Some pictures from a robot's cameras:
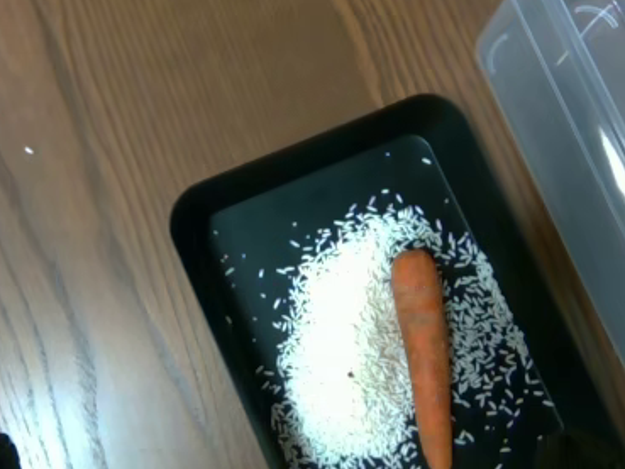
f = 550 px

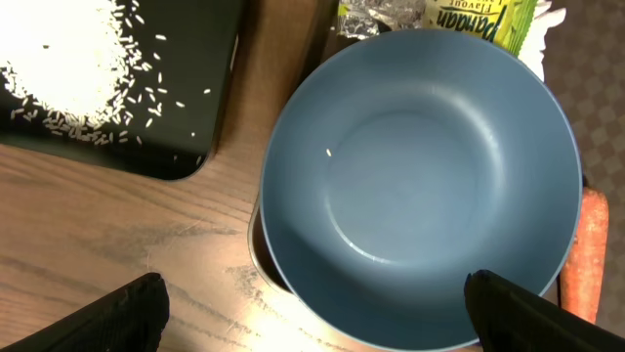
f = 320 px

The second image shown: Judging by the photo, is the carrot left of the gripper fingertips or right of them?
right
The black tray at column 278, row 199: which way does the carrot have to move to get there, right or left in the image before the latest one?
left
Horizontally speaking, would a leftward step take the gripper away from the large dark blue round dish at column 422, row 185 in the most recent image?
yep
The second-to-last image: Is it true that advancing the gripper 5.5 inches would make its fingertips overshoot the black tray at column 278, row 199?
nope
